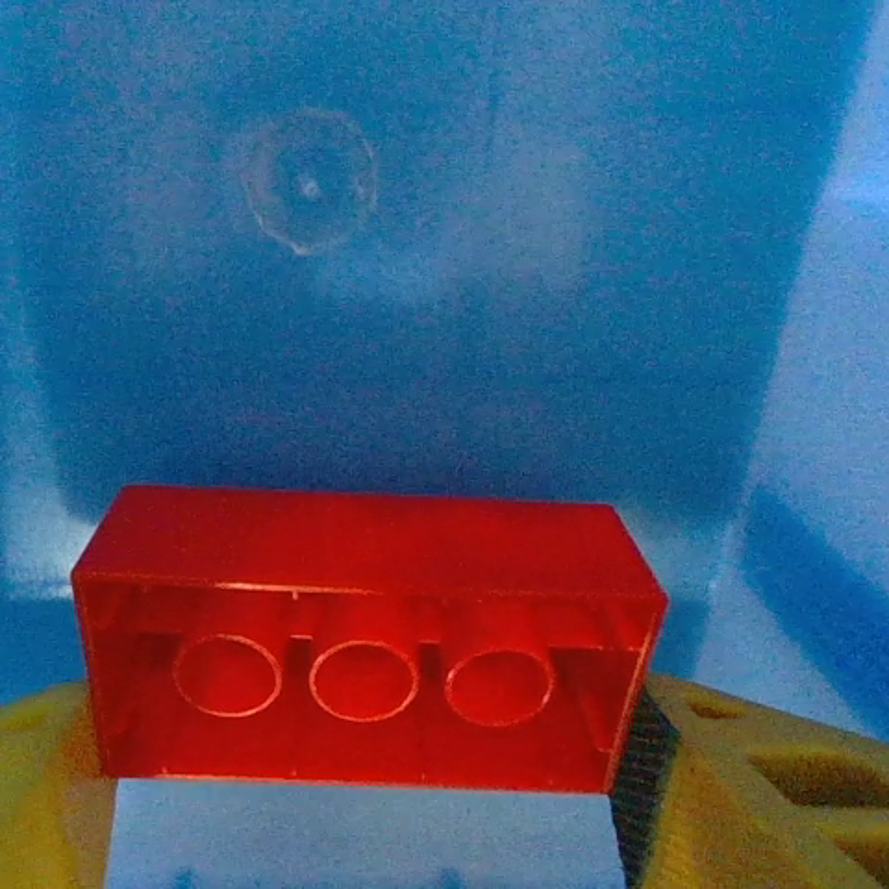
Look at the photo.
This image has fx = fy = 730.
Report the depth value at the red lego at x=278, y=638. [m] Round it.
About 0.08 meters.

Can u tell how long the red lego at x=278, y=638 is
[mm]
About 63 millimeters.

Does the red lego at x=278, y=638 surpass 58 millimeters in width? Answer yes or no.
No.

